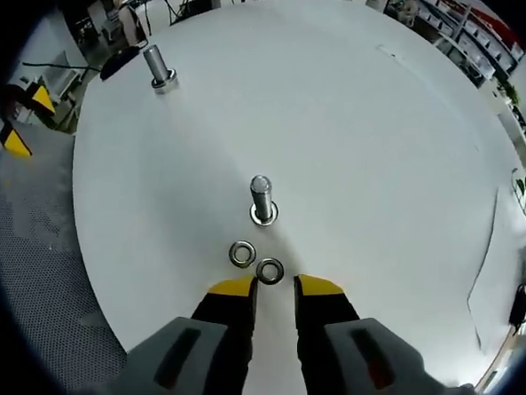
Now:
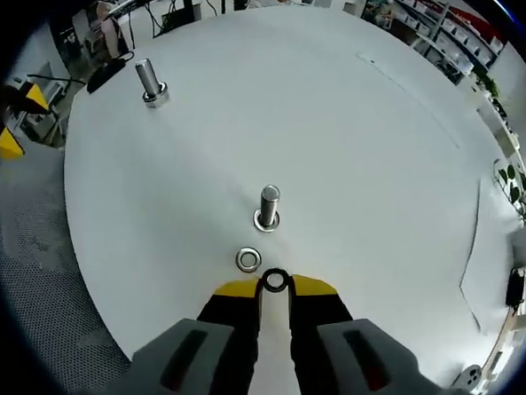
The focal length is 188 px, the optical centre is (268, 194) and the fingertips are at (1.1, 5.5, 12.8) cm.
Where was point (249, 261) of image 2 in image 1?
[243, 255]
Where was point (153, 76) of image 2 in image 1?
[161, 62]
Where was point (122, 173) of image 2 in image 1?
[128, 159]
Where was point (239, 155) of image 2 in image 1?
[243, 144]
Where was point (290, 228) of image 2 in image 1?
[291, 223]
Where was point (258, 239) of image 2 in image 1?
[254, 232]
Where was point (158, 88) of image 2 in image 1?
[167, 74]
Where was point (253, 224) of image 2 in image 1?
[249, 217]
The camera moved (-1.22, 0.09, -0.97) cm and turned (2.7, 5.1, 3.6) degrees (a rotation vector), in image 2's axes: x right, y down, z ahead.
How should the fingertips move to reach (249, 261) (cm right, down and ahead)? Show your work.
Same point in image 1: (243, 255)
Lens distortion: small
Without the rotation = (243, 255) rotated by (-2.7, -5.1, -3.6) degrees = (229, 268)
Disparity in x = 229 - 249 = -20 px
Pixels from centre = 229 - 268 = -39 px
Depth = (focal length * move right - pixels from centre * move ahead) / disparity = (188 * (-1.22) - (-39) * (-0.97)) / (-20) = (-229.36 - 37.83) / (-20) = -267.19 / (-20) = 13.4 cm
Right of the camera: about -1.4 cm
Down from the camera: about 4.9 cm
From the fingertips = (right, down, depth) - fingertips = (-1.4, 4.9, 13.4) - (1.1, 5.5, 12.8) = (-2.5, -0.6, 0.6) cm
Between the fingers? maybe
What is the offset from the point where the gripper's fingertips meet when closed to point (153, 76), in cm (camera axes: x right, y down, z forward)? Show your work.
Same point in image 1: (161, 62)
Lens distortion: too large to triangulate
Depth by eye: about 16.1 cm
Right of the camera: about -14.0 cm
Down from the camera: about -14.3 cm
From the fingertips = (right, down, depth) - fingertips = (-14.0, -14.3, 16.1) - (1.1, 5.5, 12.8) = (-15.1, -19.8, 3.3) cm
Between the fingers? no
